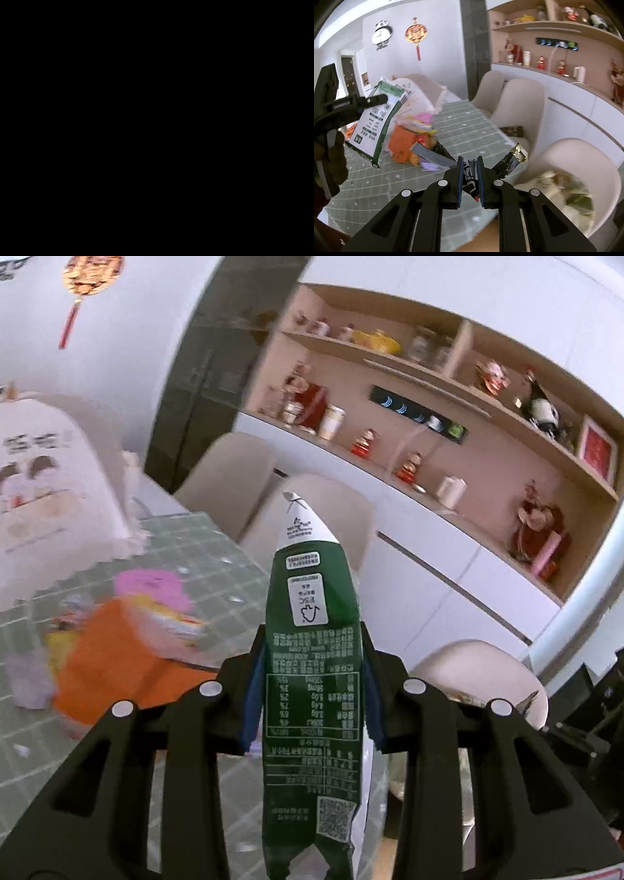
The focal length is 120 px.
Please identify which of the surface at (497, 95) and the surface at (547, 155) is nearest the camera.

the surface at (547, 155)

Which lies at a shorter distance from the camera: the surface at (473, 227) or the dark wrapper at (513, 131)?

the surface at (473, 227)

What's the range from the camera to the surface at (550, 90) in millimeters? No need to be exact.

around 765 mm

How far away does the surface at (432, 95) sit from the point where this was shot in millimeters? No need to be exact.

around 755 mm

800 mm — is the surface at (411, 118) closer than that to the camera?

yep

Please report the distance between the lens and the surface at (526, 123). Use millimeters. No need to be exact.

around 904 mm

